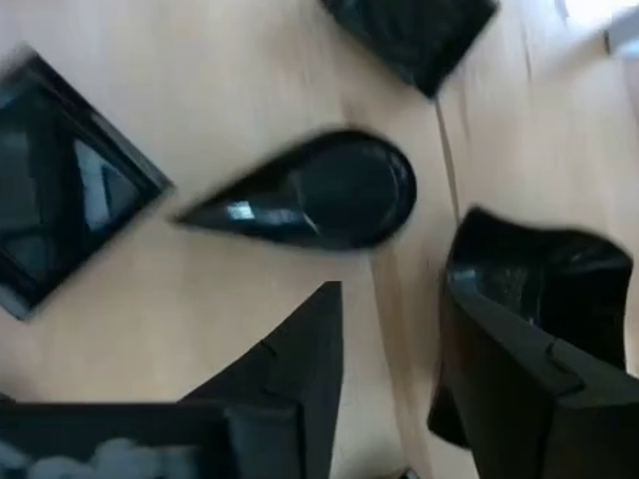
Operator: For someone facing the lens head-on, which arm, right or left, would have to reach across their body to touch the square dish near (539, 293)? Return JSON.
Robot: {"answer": "right"}
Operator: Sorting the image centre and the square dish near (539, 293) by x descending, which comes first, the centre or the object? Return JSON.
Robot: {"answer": "the object"}
